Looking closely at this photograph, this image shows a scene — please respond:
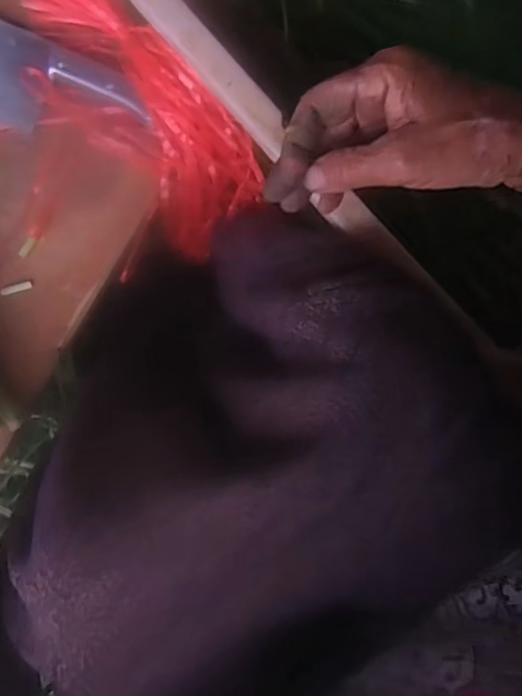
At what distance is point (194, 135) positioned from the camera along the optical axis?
46.4cm

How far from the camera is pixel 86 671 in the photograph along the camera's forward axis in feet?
0.906

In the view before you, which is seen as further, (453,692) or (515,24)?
(515,24)

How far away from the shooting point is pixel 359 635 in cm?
27.9

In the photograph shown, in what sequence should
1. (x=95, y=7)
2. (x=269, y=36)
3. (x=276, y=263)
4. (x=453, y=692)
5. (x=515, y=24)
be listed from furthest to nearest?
(x=269, y=36)
(x=515, y=24)
(x=95, y=7)
(x=276, y=263)
(x=453, y=692)

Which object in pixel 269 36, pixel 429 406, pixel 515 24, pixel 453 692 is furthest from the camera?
pixel 269 36

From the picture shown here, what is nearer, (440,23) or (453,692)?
(453,692)

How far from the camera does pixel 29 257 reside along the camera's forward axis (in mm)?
478

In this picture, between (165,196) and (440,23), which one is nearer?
(165,196)

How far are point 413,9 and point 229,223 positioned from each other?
15.58 inches

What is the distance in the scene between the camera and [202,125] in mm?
461

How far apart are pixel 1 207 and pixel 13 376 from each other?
0.146 m

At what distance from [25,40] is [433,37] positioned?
1.579 feet

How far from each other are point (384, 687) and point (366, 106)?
27.8 centimetres

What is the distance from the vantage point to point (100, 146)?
0.464 metres

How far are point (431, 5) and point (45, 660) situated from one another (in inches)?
29.66

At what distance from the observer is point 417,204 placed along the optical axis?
62.9cm

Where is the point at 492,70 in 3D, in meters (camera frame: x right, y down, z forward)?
(0.273, -0.331, 0.687)

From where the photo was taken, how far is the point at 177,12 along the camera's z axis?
1.288ft

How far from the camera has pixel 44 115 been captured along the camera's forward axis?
468 mm

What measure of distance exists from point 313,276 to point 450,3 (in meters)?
0.511

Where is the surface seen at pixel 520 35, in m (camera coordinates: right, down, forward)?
(0.293, -0.357, 0.658)

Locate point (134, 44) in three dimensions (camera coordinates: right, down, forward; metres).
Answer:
(-0.102, -0.243, 0.444)
